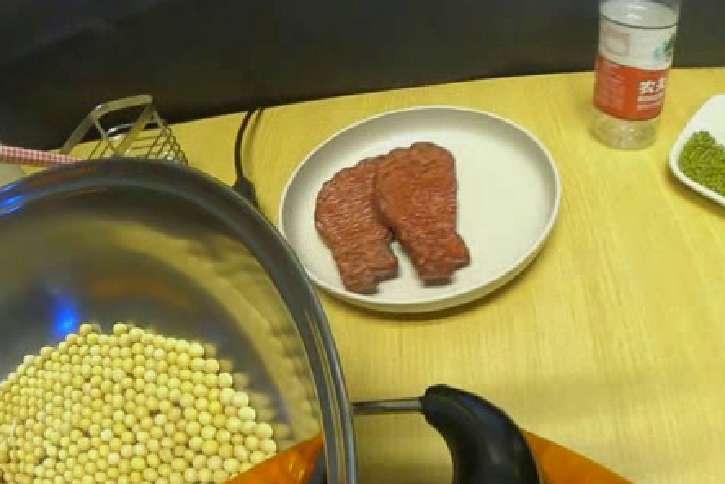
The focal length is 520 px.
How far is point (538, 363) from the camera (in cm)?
30.3
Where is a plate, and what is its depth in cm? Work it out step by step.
Pixel: (508, 175)
Endpoints: (280, 209), (557, 209)
Size in the image = 557 − 280 = 277 px
Physical size ≈ 20.8 cm
Distance from the camera = focal length × physical size ÷ size in the image = 520 × 20.8 ÷ 277 = 39.0 cm
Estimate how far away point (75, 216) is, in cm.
19.5
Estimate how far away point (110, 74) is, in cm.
48.1
